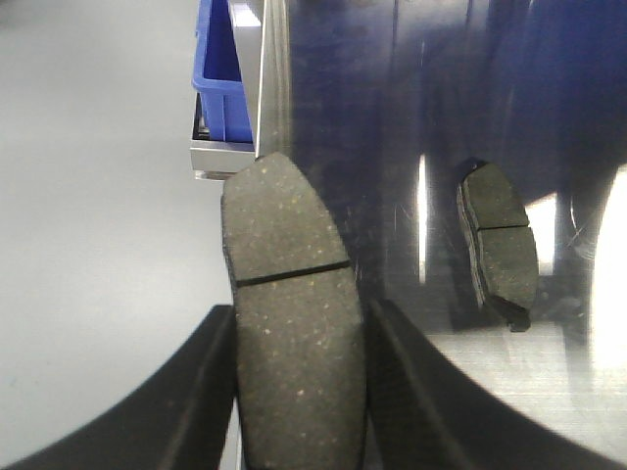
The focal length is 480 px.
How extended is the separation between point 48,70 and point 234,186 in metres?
1.453

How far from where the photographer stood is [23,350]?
1052 mm

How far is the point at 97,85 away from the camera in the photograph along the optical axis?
1.343 m

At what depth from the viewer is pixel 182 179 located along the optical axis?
4.011ft

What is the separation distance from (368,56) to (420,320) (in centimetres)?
22.1

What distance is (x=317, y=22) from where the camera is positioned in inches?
16.35

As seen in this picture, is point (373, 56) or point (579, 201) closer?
point (579, 201)

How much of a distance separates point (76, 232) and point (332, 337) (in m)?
1.184

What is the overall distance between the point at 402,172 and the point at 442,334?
115mm

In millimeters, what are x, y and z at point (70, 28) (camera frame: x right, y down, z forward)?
(-673, -544, 1430)

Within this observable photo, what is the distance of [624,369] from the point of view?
0.903 ft

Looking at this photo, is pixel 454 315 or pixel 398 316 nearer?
pixel 398 316

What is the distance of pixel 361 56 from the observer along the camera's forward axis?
0.398 meters

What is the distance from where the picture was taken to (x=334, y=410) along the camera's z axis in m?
0.107

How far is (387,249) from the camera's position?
0.314m

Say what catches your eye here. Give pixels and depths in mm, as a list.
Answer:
- shiny steel table [549, 393]: 270 mm

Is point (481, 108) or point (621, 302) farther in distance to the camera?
point (481, 108)

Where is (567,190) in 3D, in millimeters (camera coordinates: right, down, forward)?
(182, -17, 335)
